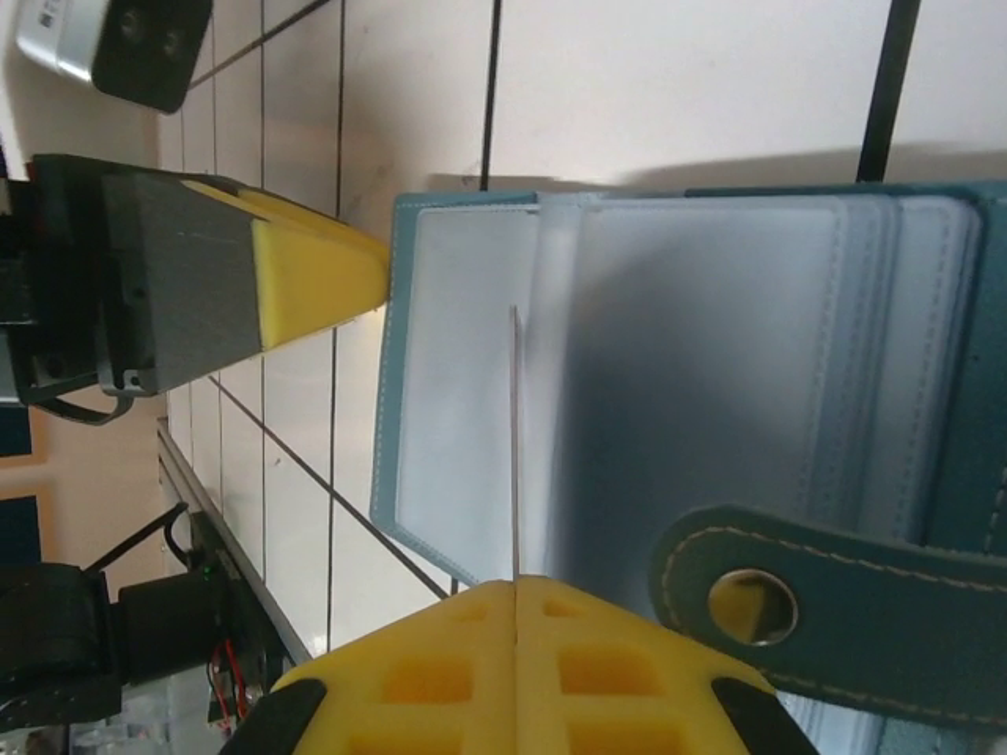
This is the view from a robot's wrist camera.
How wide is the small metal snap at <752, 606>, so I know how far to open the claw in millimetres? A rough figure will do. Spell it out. Eleven millimetres.
